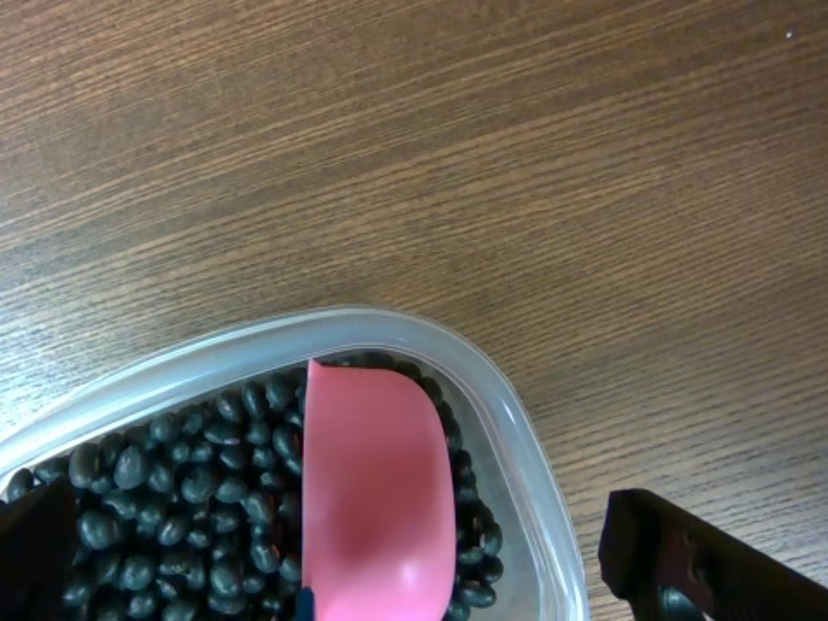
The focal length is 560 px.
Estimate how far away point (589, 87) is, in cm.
20.1
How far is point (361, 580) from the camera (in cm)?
12.8
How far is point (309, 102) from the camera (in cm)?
20.8
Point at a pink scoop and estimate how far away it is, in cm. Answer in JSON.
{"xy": [378, 483], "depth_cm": 13.1}
